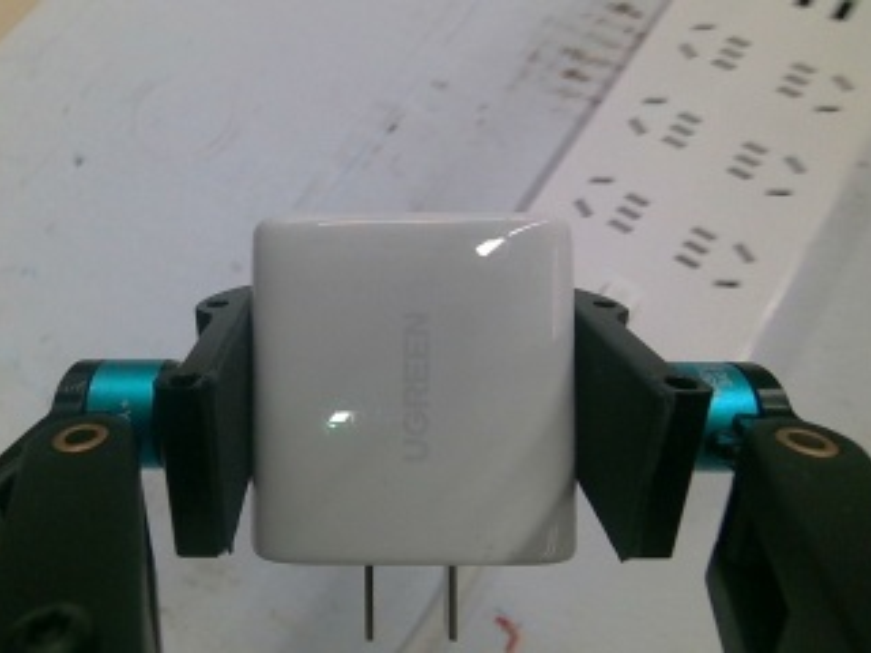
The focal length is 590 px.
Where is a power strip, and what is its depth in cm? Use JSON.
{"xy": [698, 183], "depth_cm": 21.1}
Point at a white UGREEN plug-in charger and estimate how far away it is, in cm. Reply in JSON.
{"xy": [417, 387], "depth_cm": 8.9}
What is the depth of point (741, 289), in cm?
19.7
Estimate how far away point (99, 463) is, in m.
0.067
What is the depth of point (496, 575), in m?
0.201
